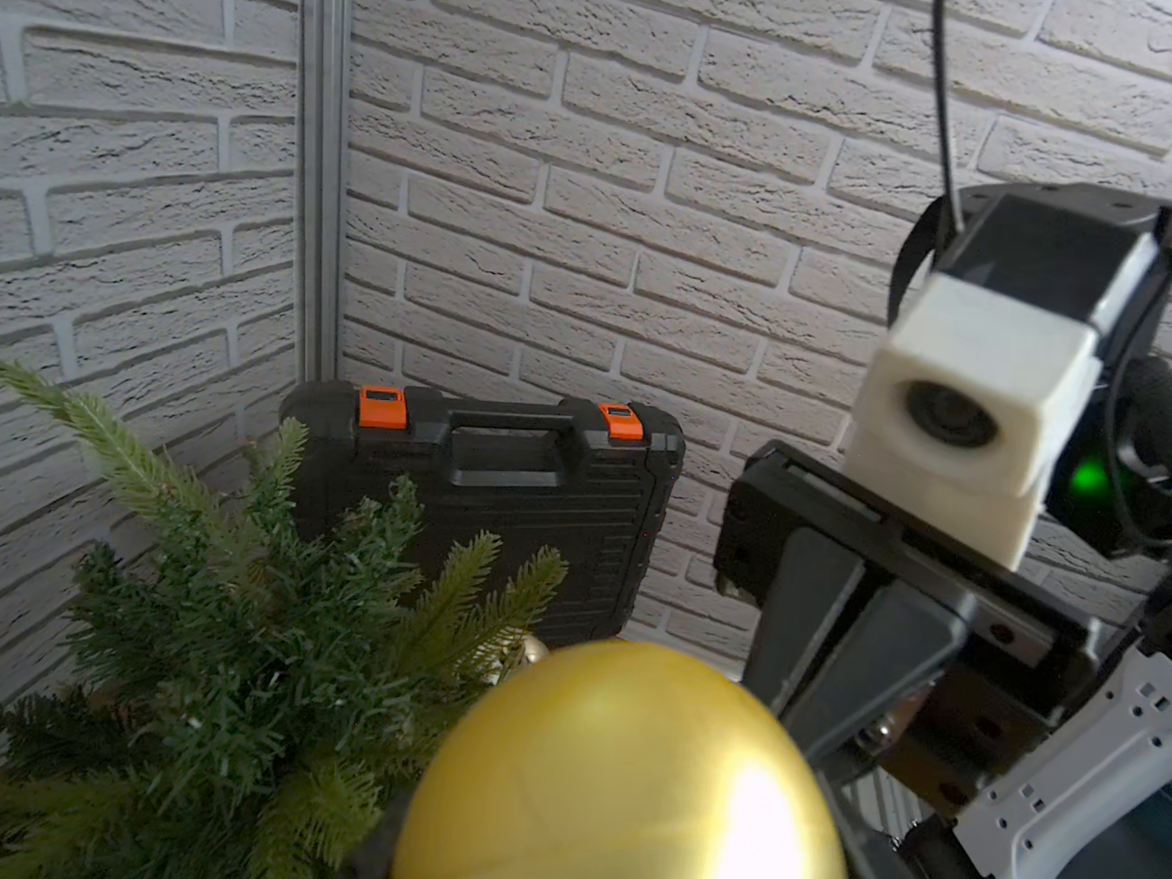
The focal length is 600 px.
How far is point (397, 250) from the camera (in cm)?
71.2
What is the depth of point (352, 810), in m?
0.194
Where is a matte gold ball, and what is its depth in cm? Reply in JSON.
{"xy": [621, 840], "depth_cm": 7.3}
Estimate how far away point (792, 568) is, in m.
0.178
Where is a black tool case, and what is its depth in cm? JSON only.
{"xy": [532, 474], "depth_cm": 59.9}
